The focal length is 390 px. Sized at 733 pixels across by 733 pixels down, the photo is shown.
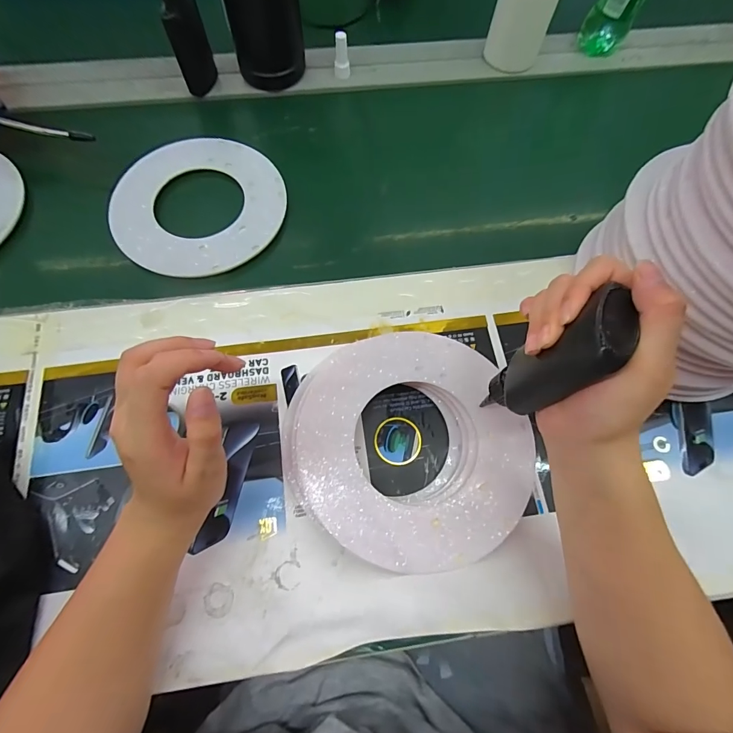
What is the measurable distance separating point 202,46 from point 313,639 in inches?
25.45

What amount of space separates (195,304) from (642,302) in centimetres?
38.1

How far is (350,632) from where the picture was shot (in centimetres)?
31.8

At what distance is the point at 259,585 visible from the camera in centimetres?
31.7

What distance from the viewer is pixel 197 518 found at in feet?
0.853

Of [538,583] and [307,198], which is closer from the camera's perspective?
[538,583]

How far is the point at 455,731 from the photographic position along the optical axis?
36.6 centimetres

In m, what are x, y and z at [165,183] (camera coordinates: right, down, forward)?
(-0.229, -0.208, 0.441)

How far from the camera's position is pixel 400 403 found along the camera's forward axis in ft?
1.229

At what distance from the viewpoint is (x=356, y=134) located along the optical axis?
19.43 inches

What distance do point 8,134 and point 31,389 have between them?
0.970ft

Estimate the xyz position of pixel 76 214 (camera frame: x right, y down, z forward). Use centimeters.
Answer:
(-37.0, -19.4, 49.5)

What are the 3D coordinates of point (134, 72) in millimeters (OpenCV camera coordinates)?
(-314, -398, 523)

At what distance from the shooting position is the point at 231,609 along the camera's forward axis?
312mm

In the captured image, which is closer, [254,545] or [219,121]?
[254,545]

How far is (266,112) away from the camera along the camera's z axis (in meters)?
0.520

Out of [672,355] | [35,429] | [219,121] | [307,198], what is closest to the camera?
[672,355]

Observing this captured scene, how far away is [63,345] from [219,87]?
390 millimetres

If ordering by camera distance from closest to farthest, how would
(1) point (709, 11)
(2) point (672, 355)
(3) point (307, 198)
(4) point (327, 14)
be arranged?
(2) point (672, 355) → (3) point (307, 198) → (4) point (327, 14) → (1) point (709, 11)

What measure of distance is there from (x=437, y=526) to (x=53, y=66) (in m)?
0.729

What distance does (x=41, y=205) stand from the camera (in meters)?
0.453

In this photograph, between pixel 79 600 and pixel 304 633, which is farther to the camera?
pixel 304 633

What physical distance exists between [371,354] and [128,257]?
28.7 centimetres
